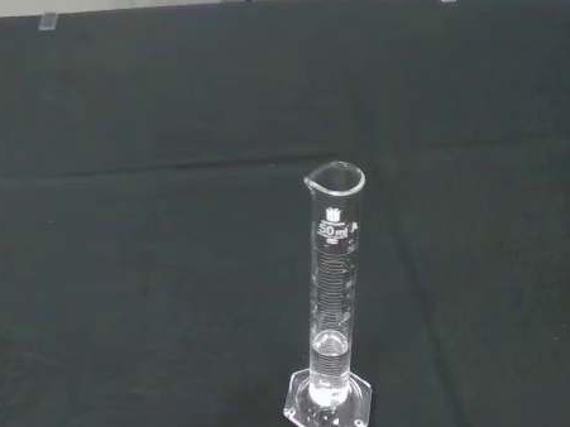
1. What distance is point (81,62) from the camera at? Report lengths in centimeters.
88.4 cm
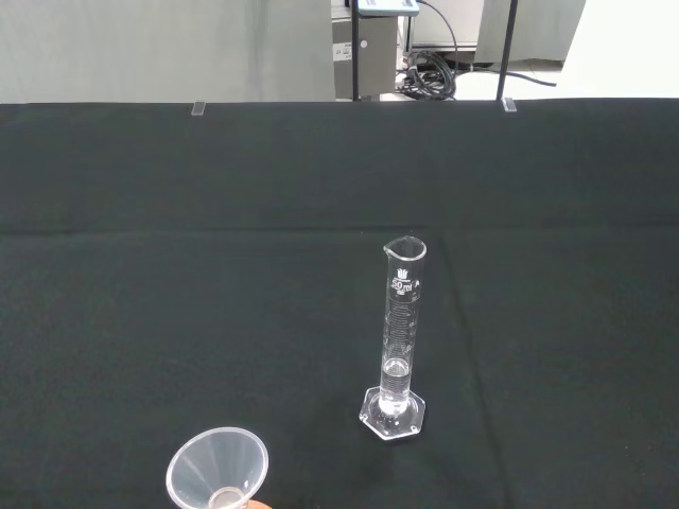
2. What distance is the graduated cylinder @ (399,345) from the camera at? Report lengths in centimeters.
52.6 cm
